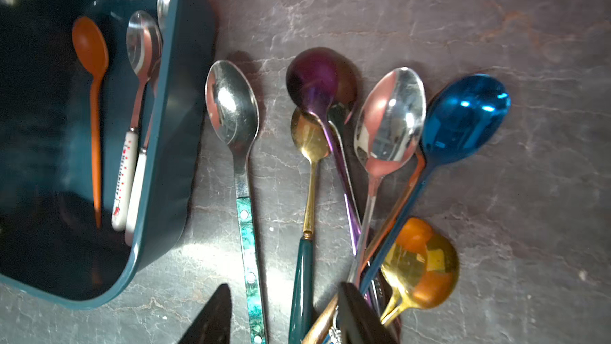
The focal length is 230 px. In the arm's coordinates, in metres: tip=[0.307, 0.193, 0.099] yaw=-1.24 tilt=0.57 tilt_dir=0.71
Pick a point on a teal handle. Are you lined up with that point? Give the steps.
Teal handle: pixel (302, 288)
Where the gripper would land: (309, 247)
Gap right in the image ≈ -0.004 m
Gap up in the image ≈ -0.028 m
Image right, in the arm's axes = (cos(yaw), sin(yaw)) = (cos(-1.24), sin(-1.24)) = (0.325, -0.946)
Image up, in the arm's axes = (-sin(yaw), cos(yaw)) = (0.946, 0.325)
Move = gap right × image right + gap up × image up = -0.004 × (0.325, -0.946) + (-0.028) × (0.946, 0.325) = (-0.028, -0.005) m
New position = tip + move = (0.307, 0.193) + (-0.028, -0.005) = (0.279, 0.188) m
Length of the move = √((-0.028)² + (-0.005)²) = 0.028 m
Lined up (within 0.02 m)? 0.028 ≥ 0.02, so no
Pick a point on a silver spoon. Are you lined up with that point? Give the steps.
Silver spoon: pixel (232, 108)
Where the gripper would land: (309, 247)
Gap right in the image ≈ -0.057 m
Gap up in the image ≈ 0.097 m
Image right, in the arm's axes = (cos(yaw), sin(yaw)) = (cos(-1.24), sin(-1.24)) = (0.325, -0.946)
Image up, in the arm's axes = (-sin(yaw), cos(yaw)) = (0.946, 0.325)
Move = gap right × image right + gap up × image up = -0.057 × (0.325, -0.946) + 0.097 × (0.946, 0.325) = (0.073, 0.085) m
New position = tip + move = (0.307, 0.193) + (0.073, 0.085) = (0.380, 0.278) m
Length of the move = √(0.073² + 0.085²) = 0.112 m
Lined up (within 0.02 m)? 0.112 ≥ 0.02, so no
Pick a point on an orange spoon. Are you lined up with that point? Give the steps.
Orange spoon: pixel (89, 44)
Where the gripper would land: (309, 247)
Gap right in the image ≈ -0.196 m
Gap up in the image ≈ 0.157 m
Image right, in the arm's axes = (cos(yaw), sin(yaw)) = (cos(-1.24), sin(-1.24)) = (0.325, -0.946)
Image up, in the arm's axes = (-sin(yaw), cos(yaw)) = (0.946, 0.325)
Move = gap right × image right + gap up × image up = -0.196 × (0.325, -0.946) + 0.157 × (0.946, 0.325) = (0.085, 0.236) m
New position = tip + move = (0.307, 0.193) + (0.085, 0.236) = (0.392, 0.429) m
Length of the move = √(0.085² + 0.236²) = 0.251 m
Lined up (within 0.02 m)? 0.251 ≥ 0.02, so no
